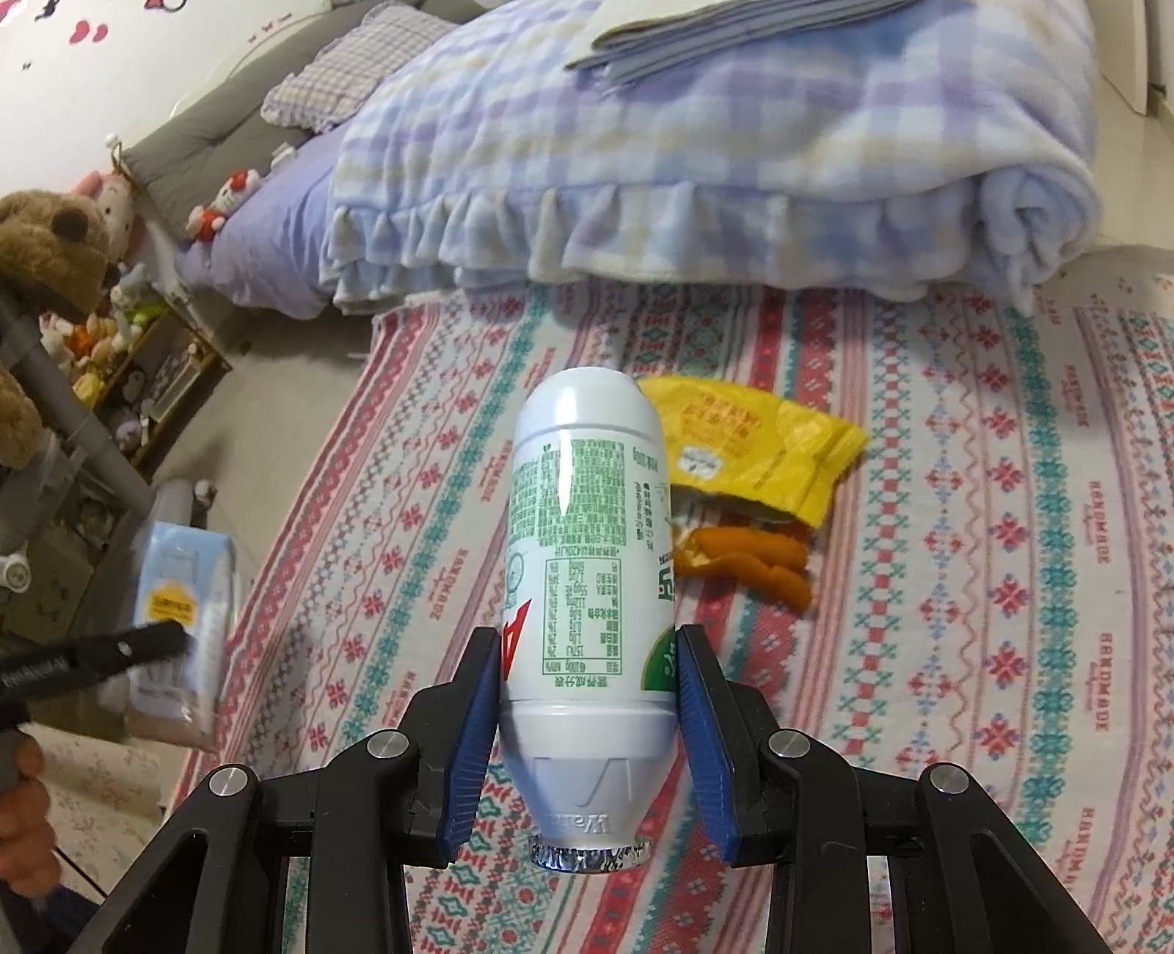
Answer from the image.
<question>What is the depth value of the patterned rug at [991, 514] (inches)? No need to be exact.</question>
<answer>Looks like 7 in.</answer>
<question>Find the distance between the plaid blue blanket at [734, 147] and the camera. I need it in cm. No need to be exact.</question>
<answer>That's 21 cm.</answer>
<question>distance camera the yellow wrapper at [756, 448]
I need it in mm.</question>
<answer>I'd estimate 232 mm.</answer>
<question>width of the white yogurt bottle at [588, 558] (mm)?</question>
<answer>Best guess: 37 mm.</answer>
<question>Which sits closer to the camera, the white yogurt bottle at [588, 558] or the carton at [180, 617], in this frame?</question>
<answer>That would be the white yogurt bottle.</answer>
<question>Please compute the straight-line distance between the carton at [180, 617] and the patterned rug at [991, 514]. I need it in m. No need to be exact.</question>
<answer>My estimate is 0.42 m.</answer>
